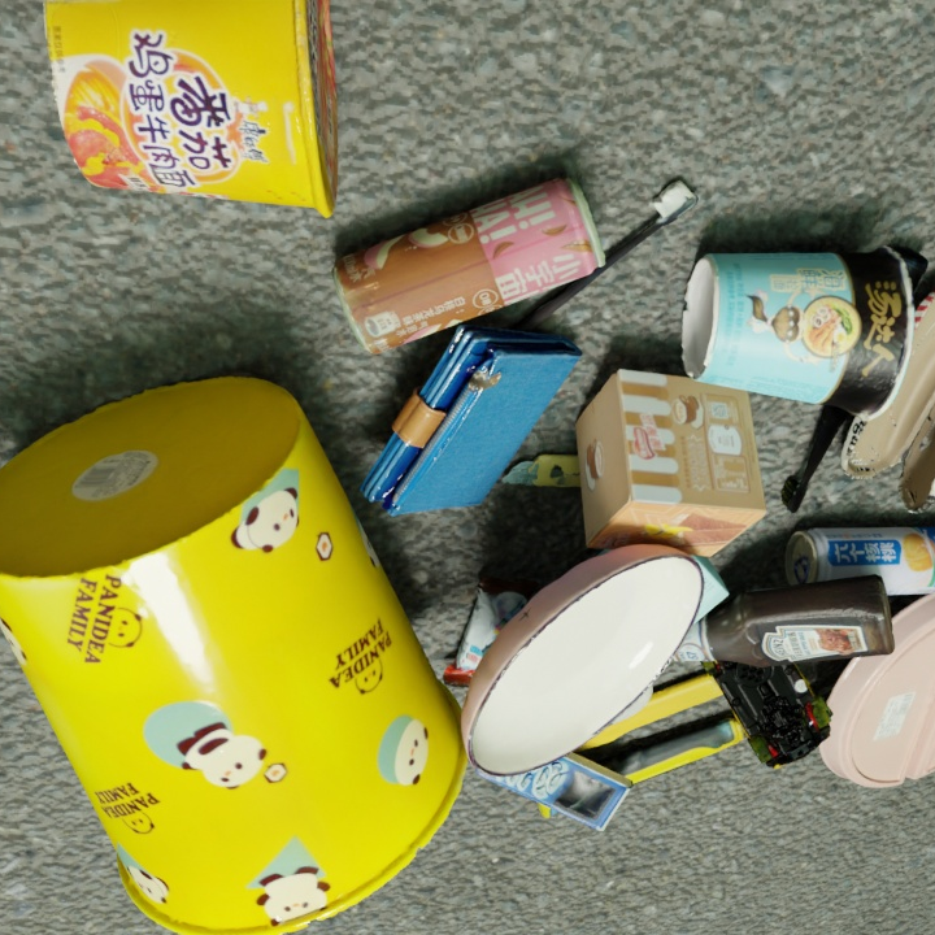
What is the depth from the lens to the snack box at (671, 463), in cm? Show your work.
Edges: (578, 463), (758, 463)
Real size across the view ≈ 11.7 cm
Apparent size = 758 − 578 = 180 px
Focal length ≈ 1190 px
Depth = focal length × real size / apparent size = 1190 × 11.7 / 180 = 77.3 cm
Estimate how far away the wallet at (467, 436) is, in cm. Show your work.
Edges: (523, 331), (400, 515)
Real size across the view ≈ 13.7 cm
Apparent size = √((523 − 400)² + (515 − 331)²) = 221 px
Depth = focal length × real size / apparent size = 1190 × 13.7 / 221 = 73.8 cm
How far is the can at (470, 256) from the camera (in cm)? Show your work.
Edges: (344, 309), (592, 218)
Real size across the view ≈ 15.1 cm
Apparent size = √((592 − 344)² + (309 − 218)²) = 264 px
Depth = focal length × real size / apparent size = 1190 × 15.1 / 264 = 68.1 cm
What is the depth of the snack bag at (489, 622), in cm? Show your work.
Edges: (524, 581), (448, 685)
Real size across the view ≈ 9.5 cm
Apparent size = √((524 − 448)² + (685 − 581)²) = 129 px
Depth = focal length × real size / apparent size = 1190 × 9.5 / 129 = 87.6 cm
